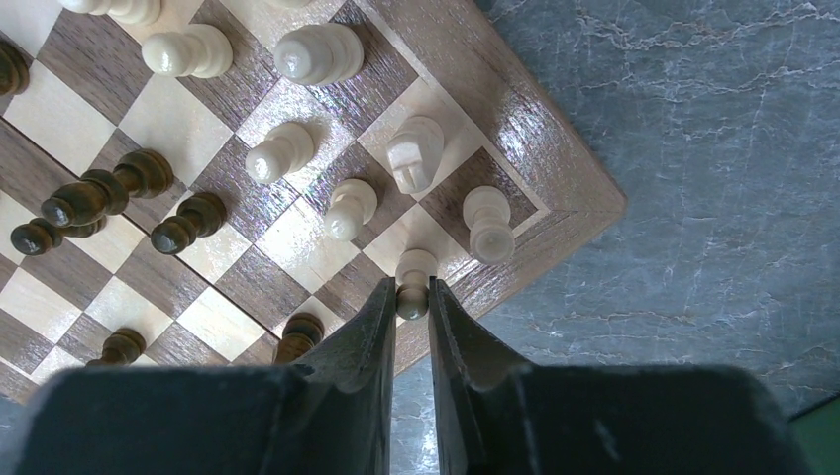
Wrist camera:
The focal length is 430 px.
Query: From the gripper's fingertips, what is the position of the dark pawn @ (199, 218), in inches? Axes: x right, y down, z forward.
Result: (-2.9, -1.0, 0.0)
